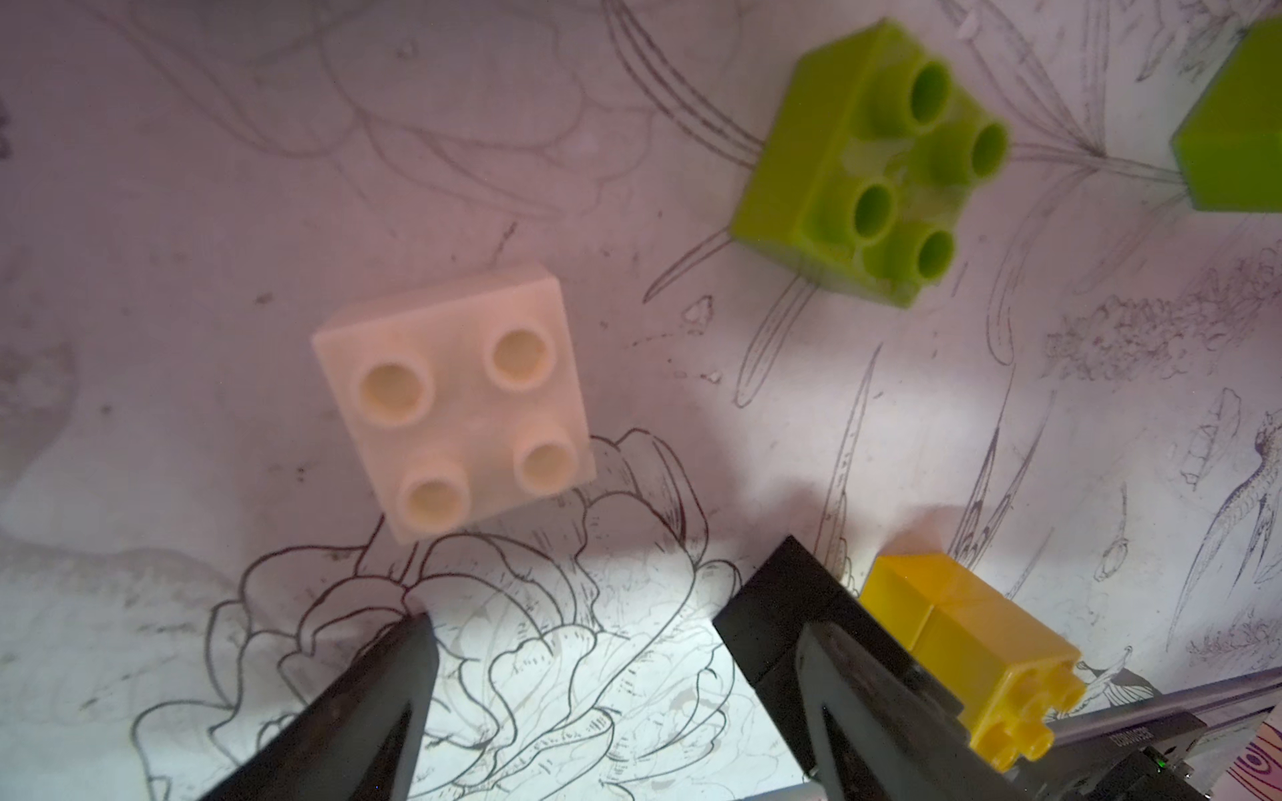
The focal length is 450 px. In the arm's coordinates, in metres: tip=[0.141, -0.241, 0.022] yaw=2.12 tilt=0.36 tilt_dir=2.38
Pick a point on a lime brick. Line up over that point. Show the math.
Lime brick: pixel (867, 160)
Spot straight below the gripper: (601, 594)
Error right in the picture ≈ 0.039 m
Error up in the picture ≈ 0.088 m
Picture right, in the arm's axes = (cos(yaw), sin(yaw)) = (cos(2.12), sin(2.12)) = (-0.522, 0.853)
Picture up, in the arm's axes = (-sin(yaw), cos(yaw)) = (-0.853, -0.522)
Move = error right * picture right + error up * picture up = 0.039 * (-0.522, 0.853) + 0.088 * (-0.853, -0.522) = (-0.095, -0.013) m
Target = tip + move = (0.141, -0.241) + (-0.095, -0.013) = (0.046, -0.254) m
Length of the move = sqrt((-0.095)^2 + (-0.013)^2) = 0.096 m
Already lined up (within 0.02 m)? 0.096 >= 0.02, so no
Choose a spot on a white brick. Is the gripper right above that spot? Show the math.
White brick: pixel (453, 405)
Spot straight below the gripper: (601, 594)
Error right in the picture ≈ -0.026 m
Error up in the picture ≈ 0.058 m
Picture right, in the arm's axes = (cos(yaw), sin(yaw)) = (cos(2.12), sin(2.12)) = (-0.522, 0.853)
Picture up, in the arm's axes = (-sin(yaw), cos(yaw)) = (-0.853, -0.522)
Move = error right * picture right + error up * picture up = -0.026 * (-0.522, 0.853) + 0.058 * (-0.853, -0.522) = (-0.036, -0.052) m
Target = tip + move = (0.141, -0.241) + (-0.036, -0.052) = (0.105, -0.293) m
Length of the move = sqrt((-0.036)^2 + (-0.052)^2) = 0.063 m
Lined up (within 0.02 m)? 0.063 >= 0.02, so no
